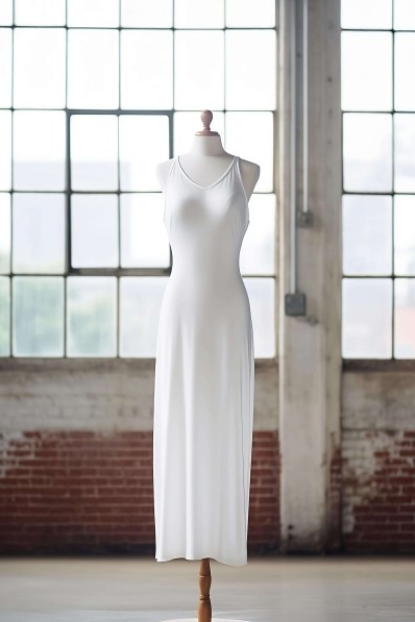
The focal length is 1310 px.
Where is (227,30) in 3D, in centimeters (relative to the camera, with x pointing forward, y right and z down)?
(797, 12, -172)

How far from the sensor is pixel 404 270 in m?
8.02

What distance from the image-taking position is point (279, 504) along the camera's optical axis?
7.87 m

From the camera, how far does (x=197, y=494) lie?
4.75m

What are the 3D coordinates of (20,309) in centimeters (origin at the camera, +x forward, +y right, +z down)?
(790, -113, -1)

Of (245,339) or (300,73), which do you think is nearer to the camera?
(245,339)

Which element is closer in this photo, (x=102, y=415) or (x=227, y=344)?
(x=227, y=344)

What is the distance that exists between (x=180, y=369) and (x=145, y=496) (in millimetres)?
3197

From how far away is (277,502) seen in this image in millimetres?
7885

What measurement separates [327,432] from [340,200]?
4.62 feet

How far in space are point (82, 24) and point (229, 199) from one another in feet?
11.2

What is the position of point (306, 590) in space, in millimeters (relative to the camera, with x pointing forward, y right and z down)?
(6338, 475, 1348)

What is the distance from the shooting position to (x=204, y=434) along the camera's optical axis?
4766mm

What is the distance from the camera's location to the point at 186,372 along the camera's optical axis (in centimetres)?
477

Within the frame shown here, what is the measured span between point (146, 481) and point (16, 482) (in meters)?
0.78

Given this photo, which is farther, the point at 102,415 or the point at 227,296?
the point at 102,415

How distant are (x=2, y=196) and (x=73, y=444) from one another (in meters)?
1.56

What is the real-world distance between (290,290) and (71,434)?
5.16 ft

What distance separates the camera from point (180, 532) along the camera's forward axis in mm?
4771

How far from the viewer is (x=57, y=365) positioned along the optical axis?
7862 mm

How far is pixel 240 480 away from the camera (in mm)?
4808
